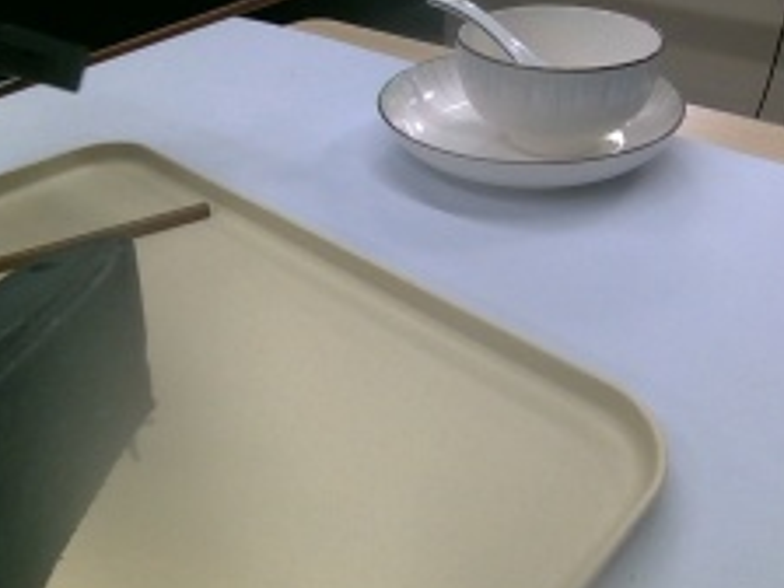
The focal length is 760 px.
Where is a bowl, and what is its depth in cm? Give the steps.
Position in the image: (554, 106)
Endpoints: (460, 80), (656, 80)
Span in pixels = 656 - 460 = 196 px
True span ≈ 10.4 cm
Distance from the camera = focal length * true span / span in pixels = 760 * 10.4 / 196 = 40.3 cm
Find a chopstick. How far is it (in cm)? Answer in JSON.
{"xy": [190, 215], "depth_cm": 38.6}
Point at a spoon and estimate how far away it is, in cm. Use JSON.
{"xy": [446, 1], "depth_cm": 44.6}
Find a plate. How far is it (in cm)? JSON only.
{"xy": [432, 117], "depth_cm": 48.1}
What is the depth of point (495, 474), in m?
0.245
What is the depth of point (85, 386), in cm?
7.7
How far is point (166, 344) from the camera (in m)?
0.304
